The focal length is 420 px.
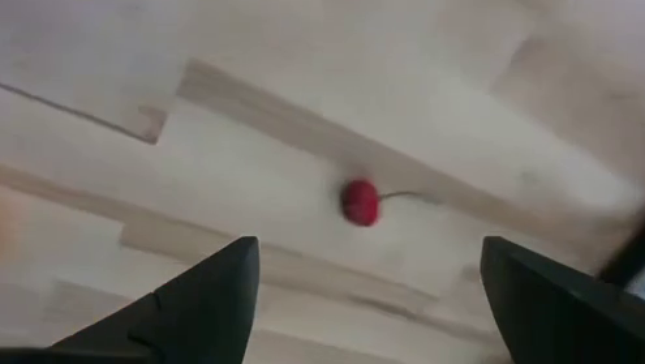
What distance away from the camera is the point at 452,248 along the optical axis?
0.243 m

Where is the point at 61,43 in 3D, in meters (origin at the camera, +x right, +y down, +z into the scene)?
(-0.099, -0.053, 0.166)

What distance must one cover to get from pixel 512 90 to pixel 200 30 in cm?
14.5

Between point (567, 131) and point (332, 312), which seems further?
point (332, 312)

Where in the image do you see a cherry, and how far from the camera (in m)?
(361, 201), 0.200 m

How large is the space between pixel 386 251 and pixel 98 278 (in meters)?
0.150

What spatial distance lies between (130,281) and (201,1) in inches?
5.61

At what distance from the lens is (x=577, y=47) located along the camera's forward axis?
0.643 ft

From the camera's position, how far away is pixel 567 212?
0.797ft

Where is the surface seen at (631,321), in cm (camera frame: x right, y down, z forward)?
(4.7, 2.1, 6.2)

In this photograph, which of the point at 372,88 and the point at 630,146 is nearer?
the point at 372,88

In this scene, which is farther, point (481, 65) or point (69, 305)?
point (69, 305)

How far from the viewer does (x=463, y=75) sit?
19.4 cm

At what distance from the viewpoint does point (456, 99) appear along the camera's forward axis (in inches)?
7.88

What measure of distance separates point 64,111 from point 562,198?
0.254 metres

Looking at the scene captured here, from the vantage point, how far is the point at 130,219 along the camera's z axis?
0.675 ft

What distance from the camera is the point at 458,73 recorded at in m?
0.194

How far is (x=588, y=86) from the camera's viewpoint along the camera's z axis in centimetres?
20.6
